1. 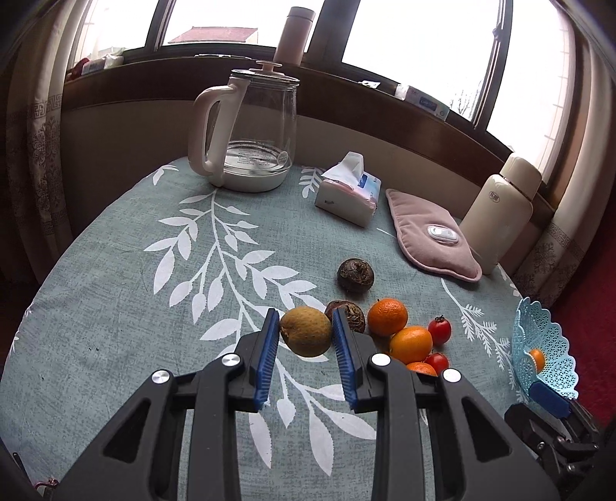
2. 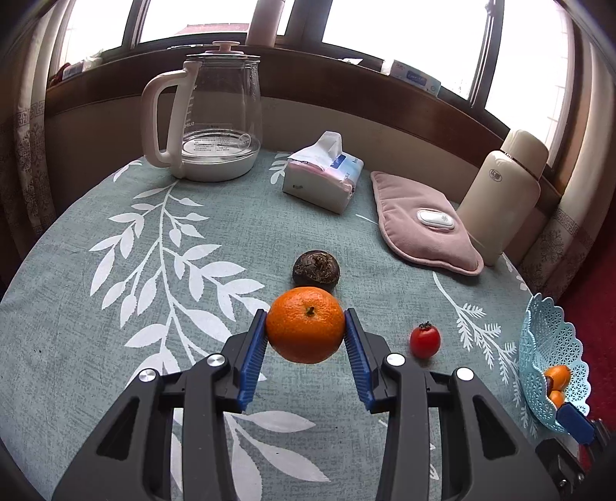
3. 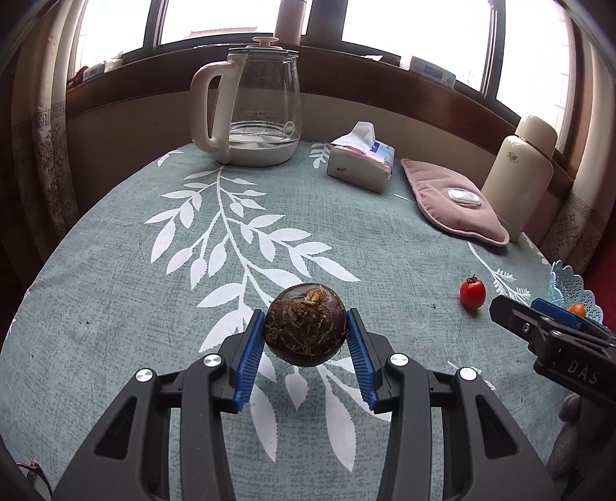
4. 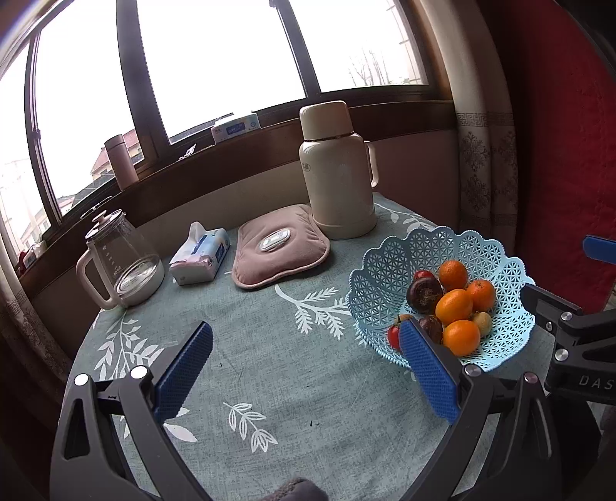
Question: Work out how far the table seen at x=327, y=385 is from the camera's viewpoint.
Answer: The table seen at x=327, y=385 sits about 211 millimetres away.

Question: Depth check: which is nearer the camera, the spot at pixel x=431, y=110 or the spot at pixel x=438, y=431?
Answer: It's the spot at pixel x=438, y=431.

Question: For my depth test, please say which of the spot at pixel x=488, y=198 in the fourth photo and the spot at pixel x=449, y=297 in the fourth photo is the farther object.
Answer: I'd go with the spot at pixel x=488, y=198 in the fourth photo.

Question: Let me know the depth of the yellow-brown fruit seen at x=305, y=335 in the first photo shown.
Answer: The yellow-brown fruit seen at x=305, y=335 in the first photo shown sits about 115 millimetres away.

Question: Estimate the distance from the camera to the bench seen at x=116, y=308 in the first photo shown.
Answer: 152 millimetres.

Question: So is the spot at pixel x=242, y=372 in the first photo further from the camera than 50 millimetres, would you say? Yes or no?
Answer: Yes.

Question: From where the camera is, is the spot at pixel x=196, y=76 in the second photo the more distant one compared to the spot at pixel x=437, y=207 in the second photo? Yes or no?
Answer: No.

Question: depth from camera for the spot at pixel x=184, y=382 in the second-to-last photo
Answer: 63 millimetres.

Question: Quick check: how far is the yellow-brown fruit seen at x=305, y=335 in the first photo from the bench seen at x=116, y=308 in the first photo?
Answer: Roughly 167 millimetres.

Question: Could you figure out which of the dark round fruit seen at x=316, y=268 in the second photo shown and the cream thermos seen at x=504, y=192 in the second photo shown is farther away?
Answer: Probably the cream thermos.

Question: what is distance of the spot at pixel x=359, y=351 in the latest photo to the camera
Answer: It's 236 millimetres away.

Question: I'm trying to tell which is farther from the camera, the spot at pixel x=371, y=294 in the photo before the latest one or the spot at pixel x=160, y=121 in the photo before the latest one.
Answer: Farther: the spot at pixel x=160, y=121 in the photo before the latest one

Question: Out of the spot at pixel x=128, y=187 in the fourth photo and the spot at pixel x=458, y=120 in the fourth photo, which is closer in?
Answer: The spot at pixel x=128, y=187 in the fourth photo is the nearer one.

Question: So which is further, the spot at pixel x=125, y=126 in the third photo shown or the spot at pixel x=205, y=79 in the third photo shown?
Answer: Probably the spot at pixel x=125, y=126 in the third photo shown.

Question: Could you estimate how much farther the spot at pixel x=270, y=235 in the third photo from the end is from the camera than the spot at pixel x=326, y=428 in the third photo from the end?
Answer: Around 121 millimetres deeper.

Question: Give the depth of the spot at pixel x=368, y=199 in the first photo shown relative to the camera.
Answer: 342 millimetres, roughly.

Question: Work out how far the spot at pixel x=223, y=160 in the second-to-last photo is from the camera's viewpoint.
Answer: Its depth is about 327 millimetres.

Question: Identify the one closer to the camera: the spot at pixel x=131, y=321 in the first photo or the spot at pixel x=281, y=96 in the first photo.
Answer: The spot at pixel x=131, y=321 in the first photo is nearer.

